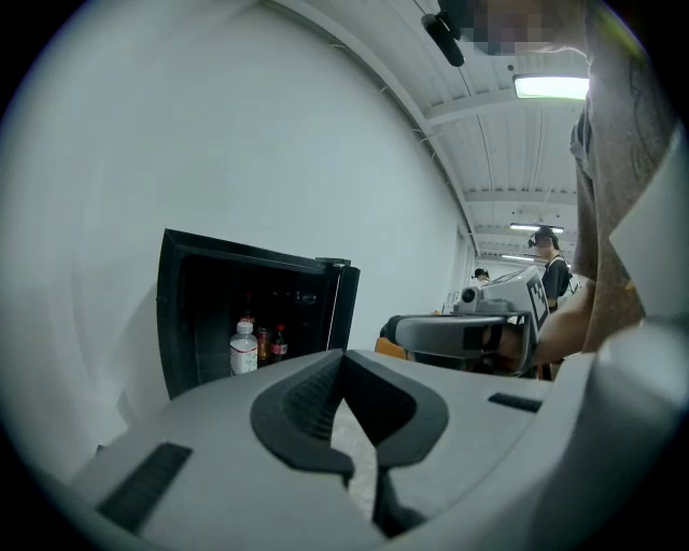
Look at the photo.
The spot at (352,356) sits 9.5 cm from the camera.
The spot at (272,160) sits 59.0 cm from the camera.
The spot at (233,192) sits 51.2 cm from the camera.
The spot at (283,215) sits 66.9 cm from the camera.
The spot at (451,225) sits 250.6 cm from the camera.
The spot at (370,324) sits 120.3 cm from the camera.
